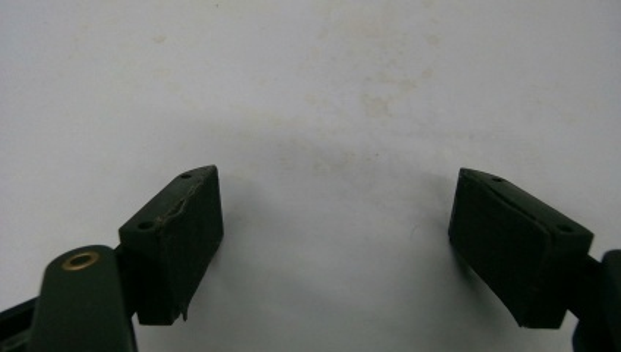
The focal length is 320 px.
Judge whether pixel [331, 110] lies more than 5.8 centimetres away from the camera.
yes
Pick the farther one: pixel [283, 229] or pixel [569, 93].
pixel [569, 93]
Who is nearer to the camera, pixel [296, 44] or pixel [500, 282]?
pixel [500, 282]
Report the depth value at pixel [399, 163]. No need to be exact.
12 centimetres
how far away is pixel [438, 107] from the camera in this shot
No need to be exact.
13 centimetres
